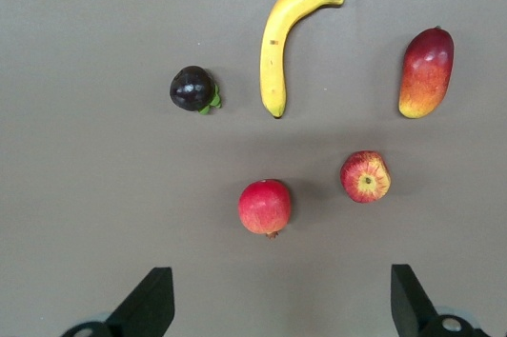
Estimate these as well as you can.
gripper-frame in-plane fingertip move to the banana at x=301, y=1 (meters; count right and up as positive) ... 0.001, 0.207
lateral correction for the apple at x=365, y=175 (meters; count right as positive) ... 0.087
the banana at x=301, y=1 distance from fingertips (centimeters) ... 39.3
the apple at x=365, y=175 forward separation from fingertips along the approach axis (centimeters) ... 33.3
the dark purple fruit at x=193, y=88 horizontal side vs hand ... left
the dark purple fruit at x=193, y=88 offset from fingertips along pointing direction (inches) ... 13.3
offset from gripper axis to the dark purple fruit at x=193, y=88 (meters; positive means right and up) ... -0.143, 0.095
